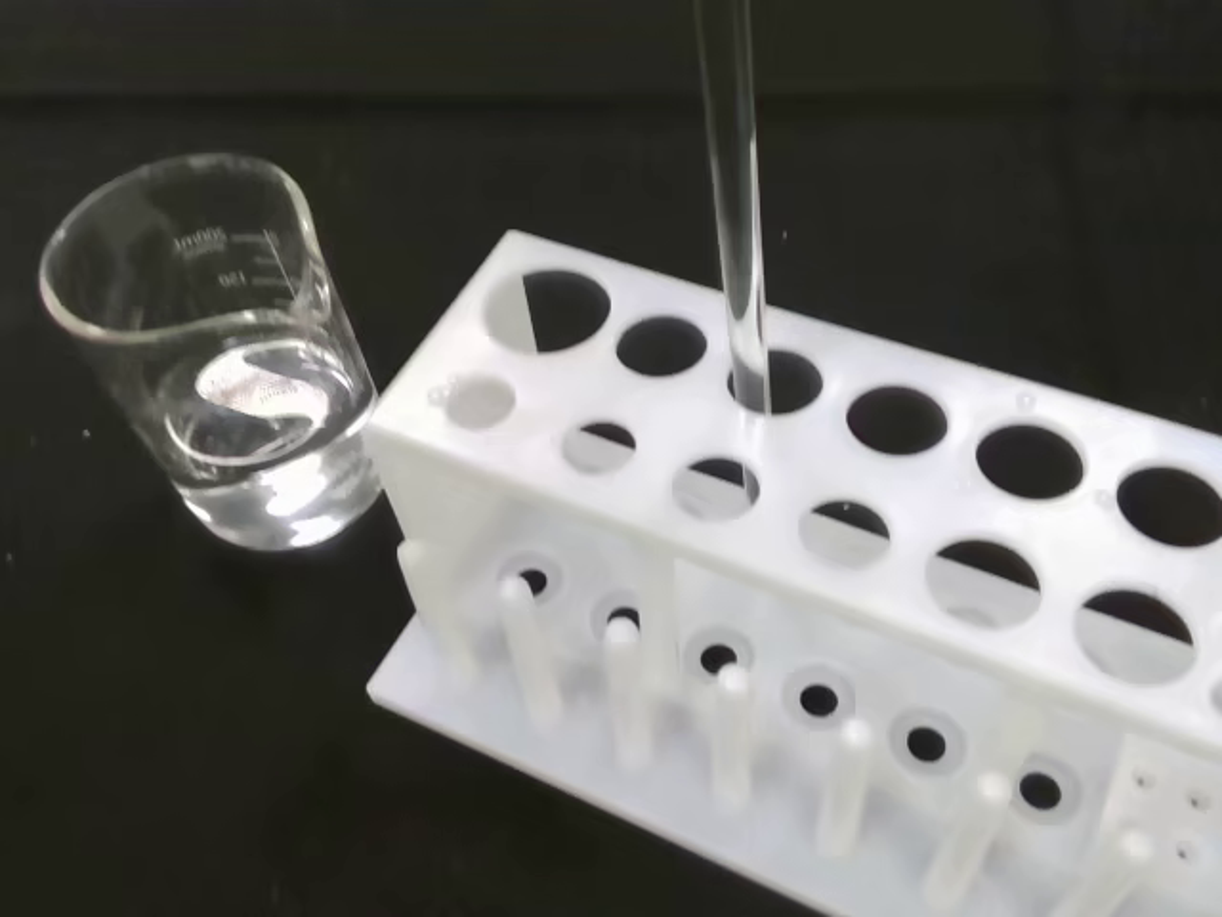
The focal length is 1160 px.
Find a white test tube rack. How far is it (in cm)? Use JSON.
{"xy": [913, 682], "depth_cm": 30.2}
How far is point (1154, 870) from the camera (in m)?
0.260
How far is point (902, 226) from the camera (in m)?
0.411
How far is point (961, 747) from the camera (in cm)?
29.3
